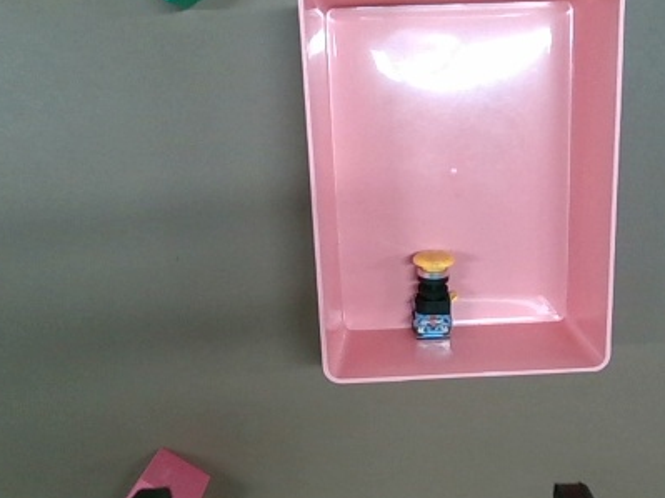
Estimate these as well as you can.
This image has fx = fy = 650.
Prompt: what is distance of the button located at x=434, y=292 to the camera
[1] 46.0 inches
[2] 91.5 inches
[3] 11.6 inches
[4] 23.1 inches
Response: [4]

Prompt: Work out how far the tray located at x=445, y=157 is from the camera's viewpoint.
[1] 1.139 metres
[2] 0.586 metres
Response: [2]

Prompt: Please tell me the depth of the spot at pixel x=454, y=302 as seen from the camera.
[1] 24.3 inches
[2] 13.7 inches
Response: [1]

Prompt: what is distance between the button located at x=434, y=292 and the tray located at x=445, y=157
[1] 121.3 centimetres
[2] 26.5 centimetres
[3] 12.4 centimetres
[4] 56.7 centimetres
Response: [3]

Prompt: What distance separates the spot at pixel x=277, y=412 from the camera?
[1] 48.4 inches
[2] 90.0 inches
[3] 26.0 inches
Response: [3]

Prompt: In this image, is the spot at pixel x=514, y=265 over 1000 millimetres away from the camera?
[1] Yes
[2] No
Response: [2]

